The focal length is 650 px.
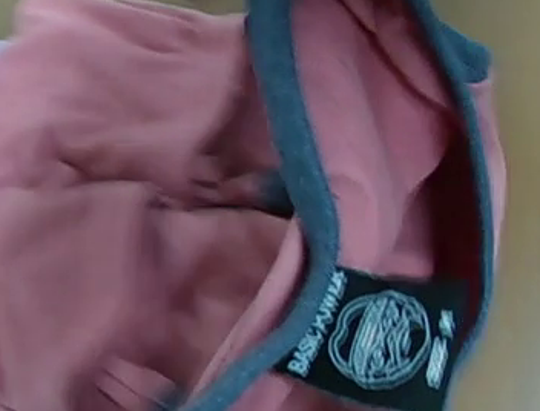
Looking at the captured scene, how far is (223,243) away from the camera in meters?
0.305

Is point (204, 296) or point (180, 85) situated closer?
point (204, 296)

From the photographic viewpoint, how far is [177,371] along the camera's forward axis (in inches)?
11.38

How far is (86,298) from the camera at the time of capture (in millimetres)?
318

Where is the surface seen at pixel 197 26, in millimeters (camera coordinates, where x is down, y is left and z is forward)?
(-105, 38, 368)

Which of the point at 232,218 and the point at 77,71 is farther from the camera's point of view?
the point at 77,71

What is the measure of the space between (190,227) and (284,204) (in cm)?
4.8

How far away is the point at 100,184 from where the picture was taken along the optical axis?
334mm

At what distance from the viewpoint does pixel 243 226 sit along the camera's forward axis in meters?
0.306

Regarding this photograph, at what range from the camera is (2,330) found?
32.4cm

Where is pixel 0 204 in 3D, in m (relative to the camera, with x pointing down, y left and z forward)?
(-0.003, 0.147, 0.336)

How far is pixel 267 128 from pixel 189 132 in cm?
4.4

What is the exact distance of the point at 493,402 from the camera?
0.254 meters

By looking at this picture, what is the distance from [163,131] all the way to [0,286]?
0.123m

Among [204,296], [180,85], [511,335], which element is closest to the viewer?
[511,335]

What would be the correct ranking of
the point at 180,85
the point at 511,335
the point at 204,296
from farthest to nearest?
the point at 180,85 > the point at 204,296 > the point at 511,335

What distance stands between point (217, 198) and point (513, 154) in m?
0.150

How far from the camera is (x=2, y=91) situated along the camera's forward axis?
1.231 feet

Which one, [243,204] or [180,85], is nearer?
[243,204]

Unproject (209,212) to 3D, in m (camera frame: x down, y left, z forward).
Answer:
(0.003, 0.030, 0.316)

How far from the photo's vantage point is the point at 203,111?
0.341 metres

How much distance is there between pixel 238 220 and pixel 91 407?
11.5 centimetres

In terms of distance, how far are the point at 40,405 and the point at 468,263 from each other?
0.218 m
